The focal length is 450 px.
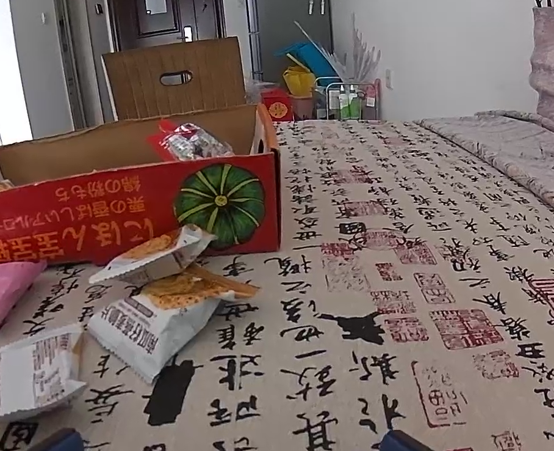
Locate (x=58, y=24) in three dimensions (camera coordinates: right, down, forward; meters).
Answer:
(-1.623, -1.677, 3.049)

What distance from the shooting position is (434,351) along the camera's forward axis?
0.21m

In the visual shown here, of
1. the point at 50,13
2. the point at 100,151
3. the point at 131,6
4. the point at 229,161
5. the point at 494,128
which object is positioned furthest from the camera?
the point at 131,6

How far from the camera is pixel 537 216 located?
367 millimetres

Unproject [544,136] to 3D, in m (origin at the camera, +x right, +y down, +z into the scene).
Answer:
(0.407, -0.157, 0.603)

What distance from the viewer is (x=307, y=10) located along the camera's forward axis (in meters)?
2.87

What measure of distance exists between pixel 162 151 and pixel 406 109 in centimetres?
160.9

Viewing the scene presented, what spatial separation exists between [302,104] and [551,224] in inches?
79.28

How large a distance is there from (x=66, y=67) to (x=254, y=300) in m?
3.67

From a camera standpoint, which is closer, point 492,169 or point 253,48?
point 492,169

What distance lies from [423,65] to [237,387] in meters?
1.59

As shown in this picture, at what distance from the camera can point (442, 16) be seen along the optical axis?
129.3 centimetres

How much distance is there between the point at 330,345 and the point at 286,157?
35.8cm

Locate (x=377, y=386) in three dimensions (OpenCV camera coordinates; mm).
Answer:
(45, 68, 186)

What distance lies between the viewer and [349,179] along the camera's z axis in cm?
45.3

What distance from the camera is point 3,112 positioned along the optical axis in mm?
2460

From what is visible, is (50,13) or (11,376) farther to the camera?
(50,13)

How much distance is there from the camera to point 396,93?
1.82 m

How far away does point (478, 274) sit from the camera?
27.5 cm

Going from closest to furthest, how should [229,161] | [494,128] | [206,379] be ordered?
[206,379], [229,161], [494,128]

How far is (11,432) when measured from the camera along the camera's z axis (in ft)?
0.53

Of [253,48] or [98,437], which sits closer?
[98,437]

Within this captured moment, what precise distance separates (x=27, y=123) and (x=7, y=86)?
0.933ft
